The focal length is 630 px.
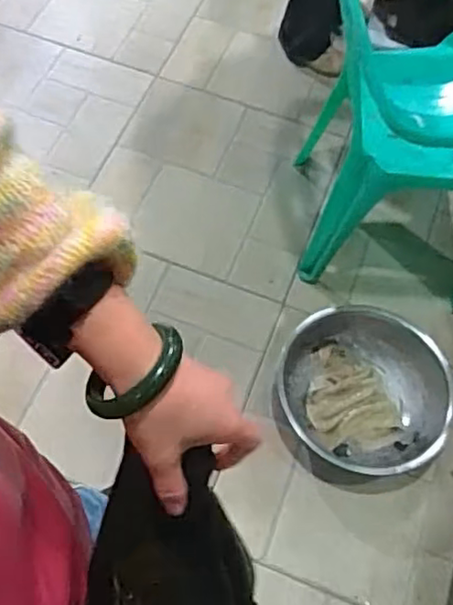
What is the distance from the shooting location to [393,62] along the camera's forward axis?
149.5 cm

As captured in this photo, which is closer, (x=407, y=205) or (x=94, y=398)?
(x=94, y=398)

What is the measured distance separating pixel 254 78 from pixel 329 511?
4.283ft

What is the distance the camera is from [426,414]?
4.610 ft

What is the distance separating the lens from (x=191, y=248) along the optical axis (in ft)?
5.48

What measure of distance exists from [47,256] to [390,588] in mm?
1209

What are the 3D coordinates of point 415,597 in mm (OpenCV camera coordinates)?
(379, 602, 1284)

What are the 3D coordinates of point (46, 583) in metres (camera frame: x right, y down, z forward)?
(-0.104, 0.161, 0.345)

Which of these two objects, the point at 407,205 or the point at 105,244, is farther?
the point at 407,205

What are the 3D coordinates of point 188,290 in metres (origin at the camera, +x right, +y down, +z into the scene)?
(-0.101, -0.028, 1.602)

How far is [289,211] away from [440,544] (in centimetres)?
91.0

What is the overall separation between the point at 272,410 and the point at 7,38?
1441mm

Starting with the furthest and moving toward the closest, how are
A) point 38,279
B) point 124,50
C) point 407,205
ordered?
1. point 124,50
2. point 407,205
3. point 38,279

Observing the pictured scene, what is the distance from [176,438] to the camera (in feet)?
1.33

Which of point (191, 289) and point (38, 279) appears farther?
point (191, 289)

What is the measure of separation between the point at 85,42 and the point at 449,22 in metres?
1.07

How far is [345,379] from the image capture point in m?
1.47

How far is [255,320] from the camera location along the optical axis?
156.6 centimetres

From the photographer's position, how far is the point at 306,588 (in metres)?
1.28

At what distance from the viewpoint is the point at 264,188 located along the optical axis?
70.61 inches

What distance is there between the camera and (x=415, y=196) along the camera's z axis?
1731 mm

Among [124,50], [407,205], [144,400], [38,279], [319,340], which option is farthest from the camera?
[124,50]

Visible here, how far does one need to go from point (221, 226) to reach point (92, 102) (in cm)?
58.8
